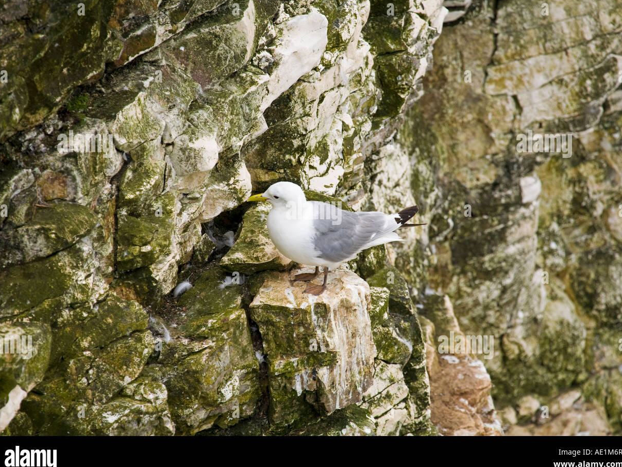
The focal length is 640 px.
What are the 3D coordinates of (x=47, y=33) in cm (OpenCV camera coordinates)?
(-236, -179, 576)

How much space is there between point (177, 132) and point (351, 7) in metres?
3.77

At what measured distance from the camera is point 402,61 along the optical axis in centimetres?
1148

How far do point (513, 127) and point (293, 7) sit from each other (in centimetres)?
965

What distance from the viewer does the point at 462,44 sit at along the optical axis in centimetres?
1586

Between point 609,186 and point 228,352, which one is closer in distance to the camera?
point 228,352

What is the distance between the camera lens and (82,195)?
20.9 ft

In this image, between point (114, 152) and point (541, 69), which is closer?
point (114, 152)

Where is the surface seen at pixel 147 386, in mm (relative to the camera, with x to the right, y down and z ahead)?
(-1713, 1601, 6718)

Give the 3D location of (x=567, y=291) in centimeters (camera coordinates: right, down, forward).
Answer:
(782, 176, 1957)

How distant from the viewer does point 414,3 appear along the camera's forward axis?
1149 centimetres

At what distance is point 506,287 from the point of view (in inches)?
684

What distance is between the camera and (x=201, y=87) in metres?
7.67

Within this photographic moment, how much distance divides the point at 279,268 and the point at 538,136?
1124 centimetres

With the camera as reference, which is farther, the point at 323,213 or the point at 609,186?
the point at 609,186

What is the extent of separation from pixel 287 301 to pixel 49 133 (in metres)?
3.18

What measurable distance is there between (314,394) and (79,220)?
3518mm

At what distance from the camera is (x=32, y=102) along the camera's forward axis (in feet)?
19.4

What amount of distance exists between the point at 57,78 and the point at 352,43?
5.23 meters

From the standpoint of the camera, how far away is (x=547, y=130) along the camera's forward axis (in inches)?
669

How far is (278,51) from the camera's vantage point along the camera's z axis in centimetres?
831
